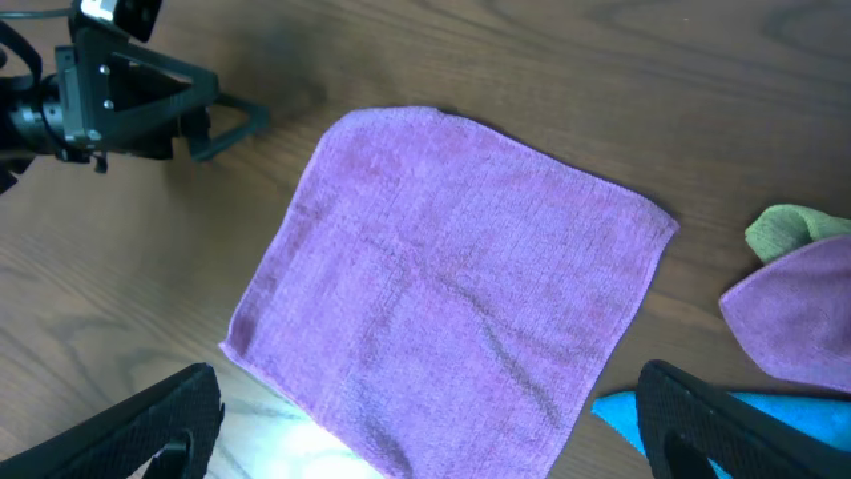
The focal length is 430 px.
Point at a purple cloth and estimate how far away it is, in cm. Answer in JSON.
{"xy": [435, 312], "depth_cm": 36.2}
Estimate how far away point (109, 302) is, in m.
0.45
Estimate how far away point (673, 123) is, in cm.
35.3
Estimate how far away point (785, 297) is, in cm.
28.4
